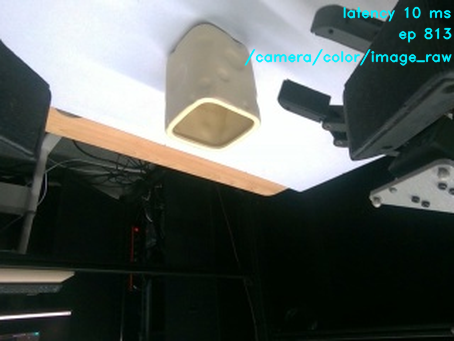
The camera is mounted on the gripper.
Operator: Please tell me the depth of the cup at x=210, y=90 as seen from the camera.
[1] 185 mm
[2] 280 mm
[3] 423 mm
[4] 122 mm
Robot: [2]
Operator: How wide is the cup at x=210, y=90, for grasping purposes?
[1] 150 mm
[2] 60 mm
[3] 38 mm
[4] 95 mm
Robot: [4]
